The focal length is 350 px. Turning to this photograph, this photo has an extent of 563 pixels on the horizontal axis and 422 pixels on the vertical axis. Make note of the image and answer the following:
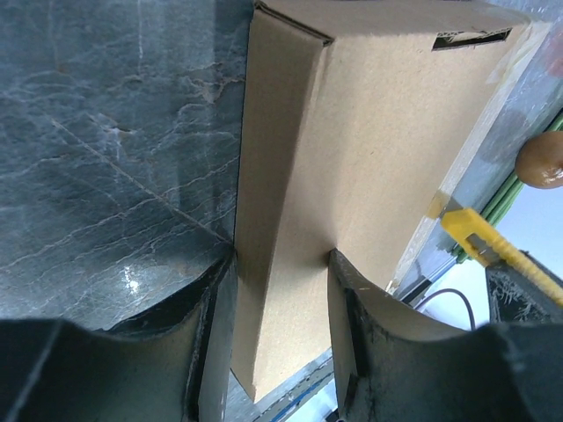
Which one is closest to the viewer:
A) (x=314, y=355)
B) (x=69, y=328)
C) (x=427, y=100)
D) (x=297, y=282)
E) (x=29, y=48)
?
(x=69, y=328)

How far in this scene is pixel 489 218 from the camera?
1.826ft

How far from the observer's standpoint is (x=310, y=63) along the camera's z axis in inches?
3.01

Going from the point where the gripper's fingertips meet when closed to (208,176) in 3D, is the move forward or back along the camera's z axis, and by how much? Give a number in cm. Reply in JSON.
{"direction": "back", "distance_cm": 3.6}

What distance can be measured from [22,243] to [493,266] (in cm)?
21.0

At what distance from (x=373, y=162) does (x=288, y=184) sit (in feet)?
0.115

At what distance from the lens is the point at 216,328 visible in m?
0.090

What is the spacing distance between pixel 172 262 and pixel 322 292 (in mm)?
69

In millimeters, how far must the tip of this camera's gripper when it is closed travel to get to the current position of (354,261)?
37

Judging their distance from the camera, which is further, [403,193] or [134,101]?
[403,193]

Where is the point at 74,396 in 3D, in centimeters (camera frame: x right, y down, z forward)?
(-2.3, 2.0, 3.6)

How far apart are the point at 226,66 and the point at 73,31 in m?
0.037

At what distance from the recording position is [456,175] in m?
0.186

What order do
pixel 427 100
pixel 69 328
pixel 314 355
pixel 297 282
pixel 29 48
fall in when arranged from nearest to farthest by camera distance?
pixel 69 328, pixel 29 48, pixel 427 100, pixel 297 282, pixel 314 355

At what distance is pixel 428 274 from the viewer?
0.599 metres

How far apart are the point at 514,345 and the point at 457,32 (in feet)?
0.331

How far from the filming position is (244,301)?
0.145 m

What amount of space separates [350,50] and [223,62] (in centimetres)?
3.4

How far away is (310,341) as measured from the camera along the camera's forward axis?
190 millimetres

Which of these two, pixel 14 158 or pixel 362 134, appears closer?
pixel 14 158

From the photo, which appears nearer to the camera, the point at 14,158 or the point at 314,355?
the point at 14,158

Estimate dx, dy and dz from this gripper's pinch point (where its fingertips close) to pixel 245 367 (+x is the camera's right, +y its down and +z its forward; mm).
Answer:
(-18, 58, 22)

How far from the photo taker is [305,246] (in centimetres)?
12.3

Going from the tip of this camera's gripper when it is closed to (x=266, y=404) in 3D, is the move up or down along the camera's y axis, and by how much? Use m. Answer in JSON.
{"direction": "down", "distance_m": 0.192}

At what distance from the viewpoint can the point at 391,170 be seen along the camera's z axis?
0.126 m

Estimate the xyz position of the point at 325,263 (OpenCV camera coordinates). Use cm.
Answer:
(1.6, 2.1, 14.2)

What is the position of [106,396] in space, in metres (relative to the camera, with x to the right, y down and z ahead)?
(-0.022, 0.023, 0.042)
